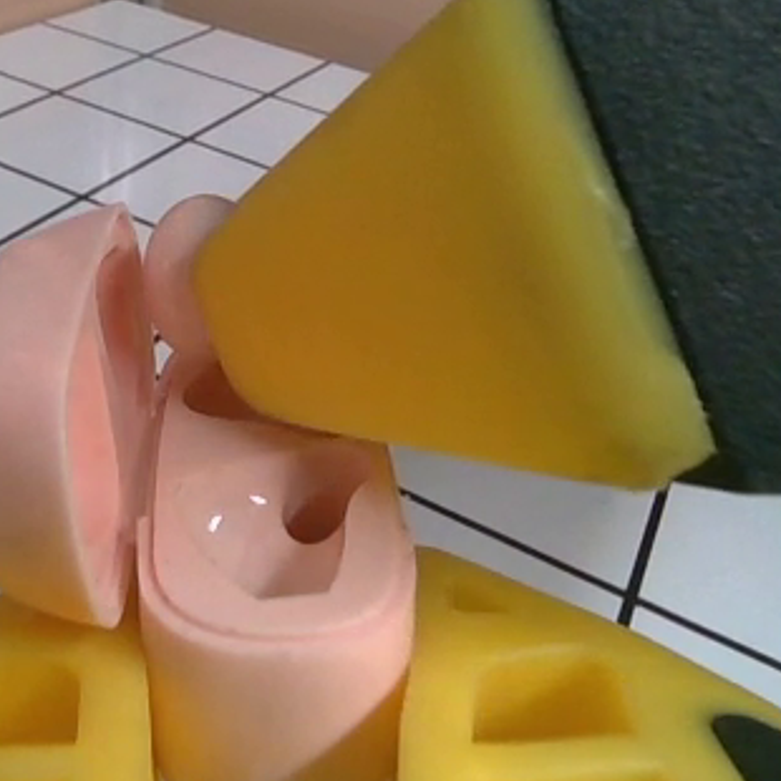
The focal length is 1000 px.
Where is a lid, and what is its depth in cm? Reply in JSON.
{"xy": [16, 419], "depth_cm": 6.4}
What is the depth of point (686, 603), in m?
0.321
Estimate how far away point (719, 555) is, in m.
0.341
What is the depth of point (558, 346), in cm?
6.2
